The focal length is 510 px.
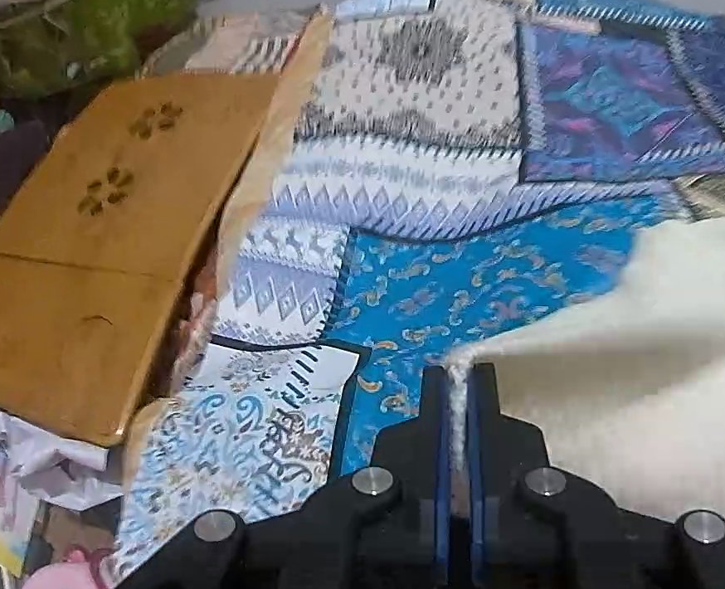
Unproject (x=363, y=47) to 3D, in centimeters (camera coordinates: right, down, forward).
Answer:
(-0.7, -28.0, 53.6)

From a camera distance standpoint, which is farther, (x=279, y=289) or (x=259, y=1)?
(x=259, y=1)

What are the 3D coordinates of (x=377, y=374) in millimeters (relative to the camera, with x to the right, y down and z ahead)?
(8, 48, 305)

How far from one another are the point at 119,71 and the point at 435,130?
3.378 ft

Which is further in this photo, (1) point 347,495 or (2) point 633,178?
(2) point 633,178

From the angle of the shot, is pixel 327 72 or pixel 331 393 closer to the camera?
pixel 331 393

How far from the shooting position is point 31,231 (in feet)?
1.661

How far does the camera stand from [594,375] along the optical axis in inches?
9.32

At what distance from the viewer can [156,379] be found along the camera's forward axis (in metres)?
0.397

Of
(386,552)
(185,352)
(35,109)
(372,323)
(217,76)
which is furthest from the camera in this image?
(35,109)

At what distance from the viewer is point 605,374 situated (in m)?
0.235

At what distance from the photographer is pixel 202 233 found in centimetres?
46.8

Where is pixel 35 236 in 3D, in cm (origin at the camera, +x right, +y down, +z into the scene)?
(-38.4, -5.7, 50.0)

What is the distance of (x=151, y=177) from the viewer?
1.729ft

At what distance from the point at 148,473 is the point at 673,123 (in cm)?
52.8

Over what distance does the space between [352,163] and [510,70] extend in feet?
0.666

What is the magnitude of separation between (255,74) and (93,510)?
21.95 inches

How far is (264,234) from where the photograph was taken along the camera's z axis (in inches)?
15.72

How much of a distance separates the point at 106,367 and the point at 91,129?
395 mm

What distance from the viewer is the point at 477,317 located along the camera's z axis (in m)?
0.331

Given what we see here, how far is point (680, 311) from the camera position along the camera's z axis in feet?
0.774

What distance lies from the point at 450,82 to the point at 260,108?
23.3 cm

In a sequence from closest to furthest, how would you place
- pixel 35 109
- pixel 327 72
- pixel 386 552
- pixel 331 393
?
pixel 386 552 → pixel 331 393 → pixel 327 72 → pixel 35 109
